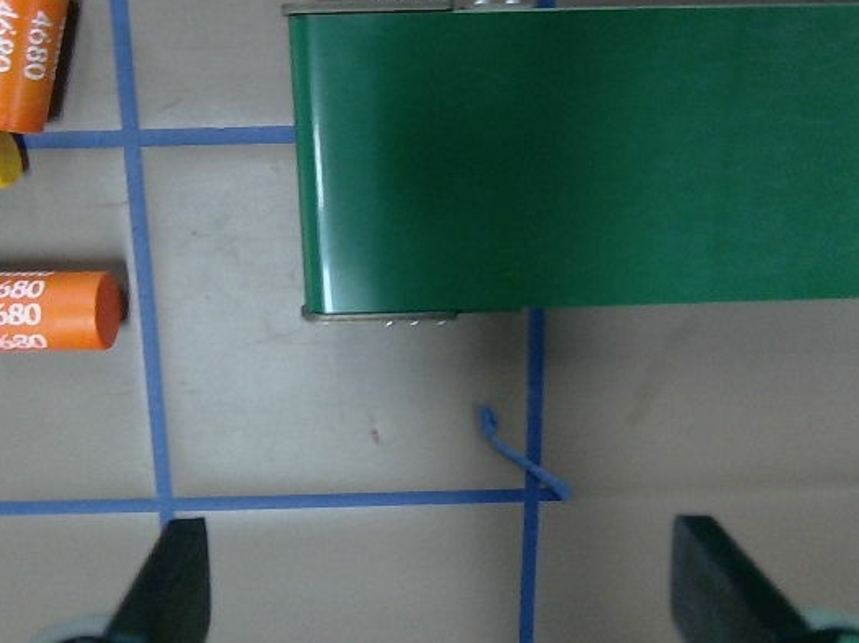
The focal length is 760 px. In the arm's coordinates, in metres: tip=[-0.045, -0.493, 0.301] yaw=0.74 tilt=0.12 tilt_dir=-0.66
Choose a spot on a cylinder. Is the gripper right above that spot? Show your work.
Cylinder: at (41, 309)
Spot straight below the gripper: (399, 264)
Offset right in the image ≈ -0.198 m
Offset up in the image ≈ -0.030 m
Image right, in the arm's axes = (cos(yaw), sin(yaw)) = (cos(0.74), sin(0.74)) = (0.738, 0.674)
Image up, in the arm's axes = (-sin(yaw), cos(yaw)) = (-0.674, 0.738)
Move = offset right × image right + offset up × image up = -0.198 × (0.738, 0.674) + (-0.030) × (-0.674, 0.738) = (-0.126, -0.156) m
Goal = tip + move = (-0.045, -0.493) + (-0.126, -0.156) = (-0.171, -0.649) m
Length of the move = √((-0.126)² + (-0.156)²) = 0.201 m
Lined up (within 0.02 m)? 0.201 ≥ 0.02, so no
